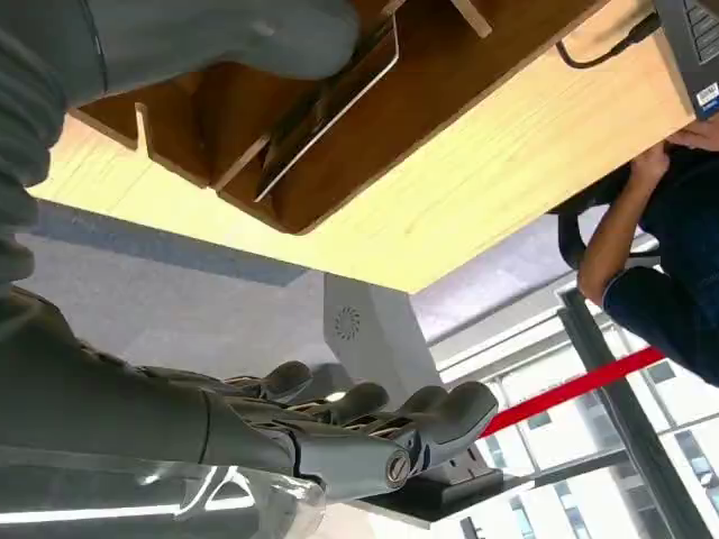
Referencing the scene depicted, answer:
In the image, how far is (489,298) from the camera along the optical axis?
298.1 cm

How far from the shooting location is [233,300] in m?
2.33

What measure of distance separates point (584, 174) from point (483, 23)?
401mm

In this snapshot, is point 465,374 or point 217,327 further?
point 465,374

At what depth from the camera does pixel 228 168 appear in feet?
0.55

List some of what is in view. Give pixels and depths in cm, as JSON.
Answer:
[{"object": "thin flat card", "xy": [333, 101], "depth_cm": 12.7}]

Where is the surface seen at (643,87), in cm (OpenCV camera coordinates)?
(22.6, -14.5, 38.4)

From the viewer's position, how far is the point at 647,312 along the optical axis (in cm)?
69.2

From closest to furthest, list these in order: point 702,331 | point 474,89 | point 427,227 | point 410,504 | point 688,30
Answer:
point 474,89 → point 688,30 → point 427,227 → point 702,331 → point 410,504

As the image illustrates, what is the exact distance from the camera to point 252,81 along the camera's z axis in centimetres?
17.3

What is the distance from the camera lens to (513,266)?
2.64 m

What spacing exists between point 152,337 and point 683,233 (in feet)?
7.65

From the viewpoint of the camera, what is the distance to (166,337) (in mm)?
2472

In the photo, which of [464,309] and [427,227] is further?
[464,309]

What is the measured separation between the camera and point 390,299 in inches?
57.39

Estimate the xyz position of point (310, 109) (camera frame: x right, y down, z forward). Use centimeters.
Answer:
(-1.4, -4.7, 14.2)

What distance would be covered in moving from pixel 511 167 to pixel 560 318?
9.409 feet

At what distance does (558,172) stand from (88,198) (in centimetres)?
40.4
